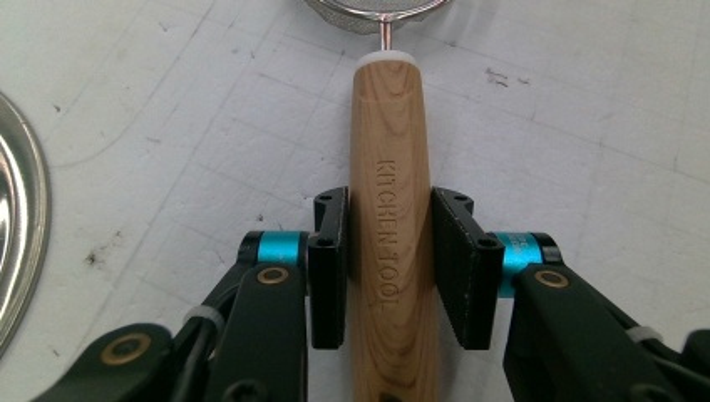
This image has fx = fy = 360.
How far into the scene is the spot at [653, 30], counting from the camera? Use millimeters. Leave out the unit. 136
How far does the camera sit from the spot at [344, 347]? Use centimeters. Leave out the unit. 9.9
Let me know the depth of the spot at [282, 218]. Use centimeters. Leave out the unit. 11.4
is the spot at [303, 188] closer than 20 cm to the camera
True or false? True
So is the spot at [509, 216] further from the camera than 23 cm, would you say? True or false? False
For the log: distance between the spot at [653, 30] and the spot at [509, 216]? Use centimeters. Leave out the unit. 9.7
